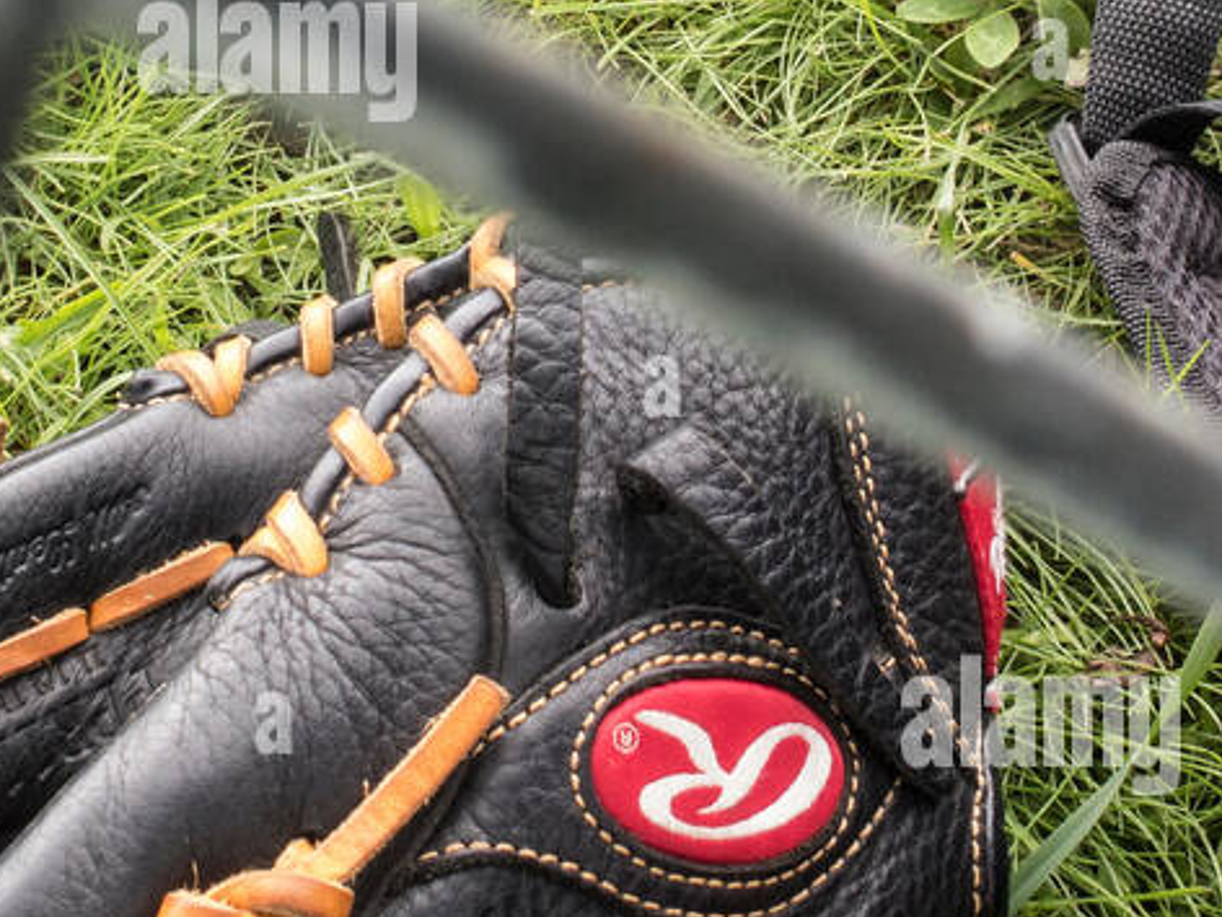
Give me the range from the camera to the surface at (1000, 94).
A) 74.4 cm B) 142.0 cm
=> A
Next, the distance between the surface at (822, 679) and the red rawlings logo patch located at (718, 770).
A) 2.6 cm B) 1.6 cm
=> A
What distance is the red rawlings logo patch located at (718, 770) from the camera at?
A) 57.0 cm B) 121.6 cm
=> A
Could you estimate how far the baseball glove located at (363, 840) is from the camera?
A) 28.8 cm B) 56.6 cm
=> B
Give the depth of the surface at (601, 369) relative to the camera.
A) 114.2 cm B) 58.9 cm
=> B
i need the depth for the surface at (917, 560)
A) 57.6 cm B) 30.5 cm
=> A
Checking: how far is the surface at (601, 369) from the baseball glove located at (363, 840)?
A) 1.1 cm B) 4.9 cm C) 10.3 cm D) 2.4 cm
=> C
